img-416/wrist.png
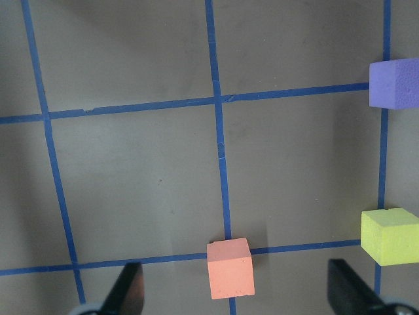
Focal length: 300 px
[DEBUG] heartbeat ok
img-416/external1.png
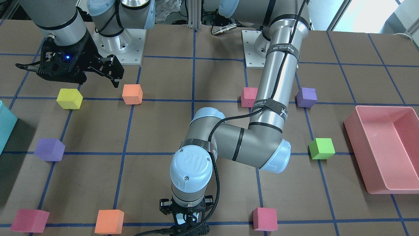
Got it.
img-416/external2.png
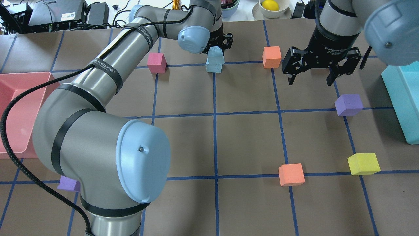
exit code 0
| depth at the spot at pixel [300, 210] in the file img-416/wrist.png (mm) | 467 |
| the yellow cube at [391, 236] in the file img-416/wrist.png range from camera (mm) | 412 |
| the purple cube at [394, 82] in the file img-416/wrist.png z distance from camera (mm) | 369 |
